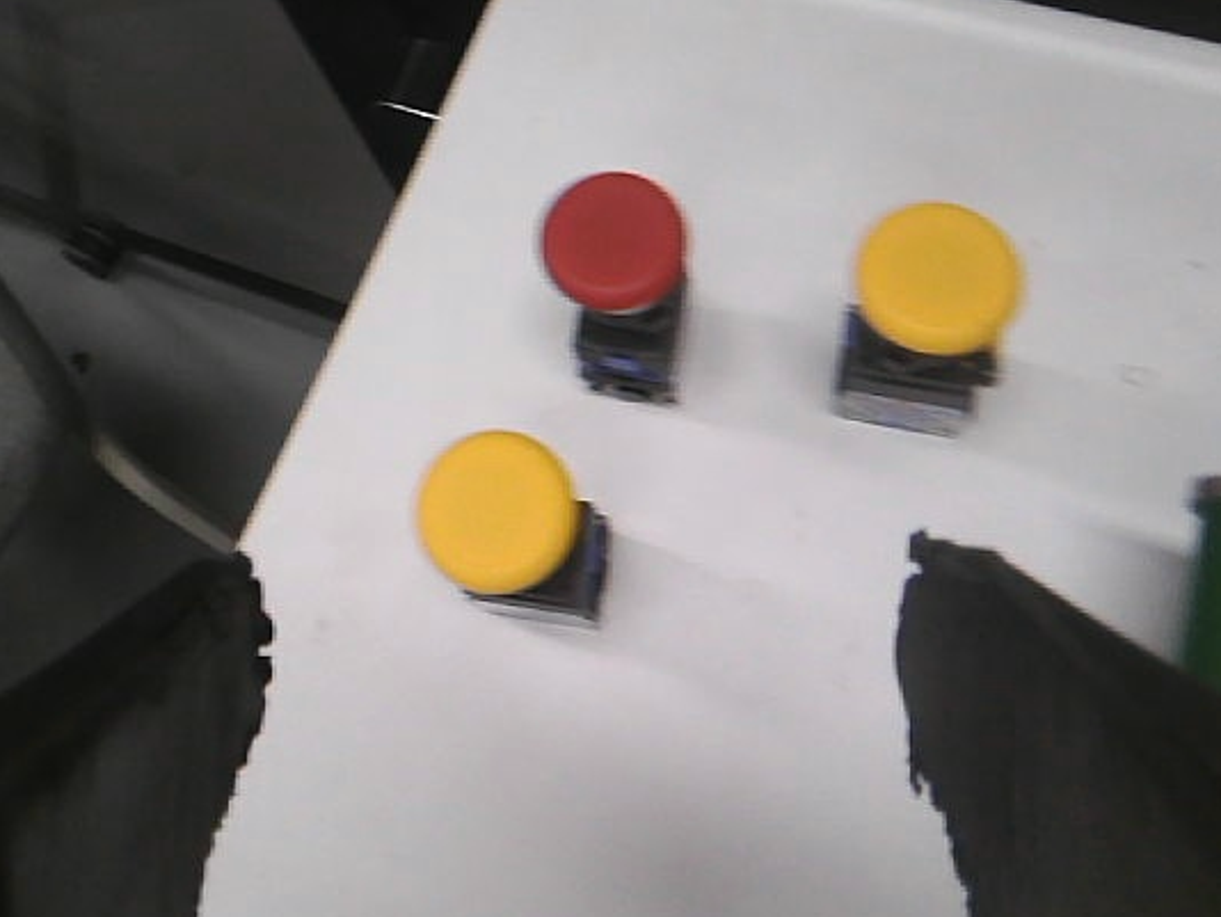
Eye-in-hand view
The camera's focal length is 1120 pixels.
Q: How wide is the red button at pixel <613, 229> from the gripper's point of view?
A. 72 millimeters
B. 35 millimeters
C. 51 millimeters
A: B
Q: Any idea how wide the yellow button at pixel <938, 275> is?
A. 114 millimeters
B. 21 millimeters
C. 36 millimeters
D. 64 millimeters
A: C
Q: Camera distance of the red button at pixel <613, 229>?
A. 142 millimeters
B. 279 millimeters
A: B
Q: How far does the yellow button at pixel <938, 275> lie from the point of view of this shot?
A. 678 millimeters
B. 423 millimeters
C. 264 millimeters
A: C
